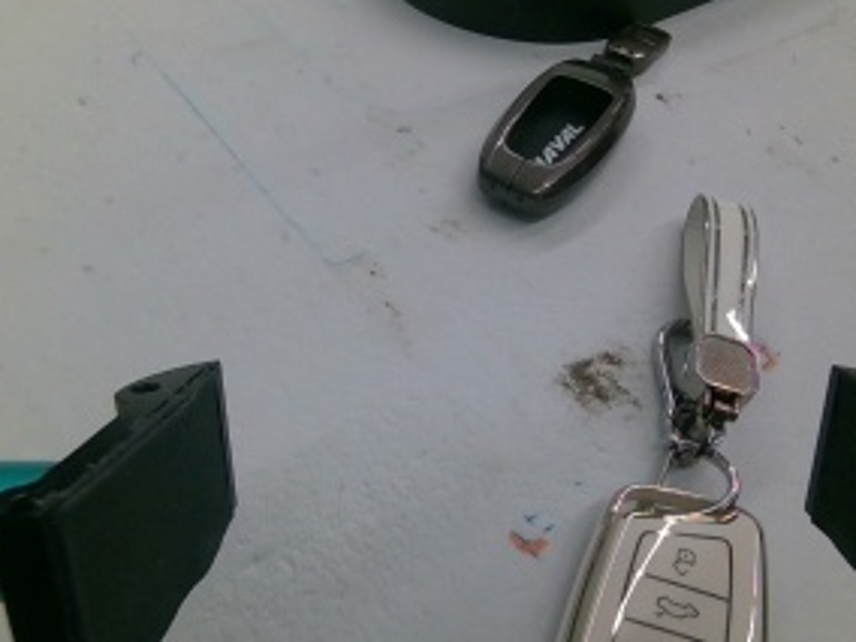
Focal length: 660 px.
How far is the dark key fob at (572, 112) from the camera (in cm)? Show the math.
Real size: about 3.8 cm
Endpoints: (533, 81), (614, 144)
Apparent size = sqrt((614 - 533)^2 + (144 - 81)^2) = 103 px
Distance = focal length * real size / apparent size = 660 * 3.8 / 103 = 24.3 cm
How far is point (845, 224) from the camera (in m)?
0.239
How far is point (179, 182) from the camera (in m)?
0.220
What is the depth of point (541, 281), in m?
0.207
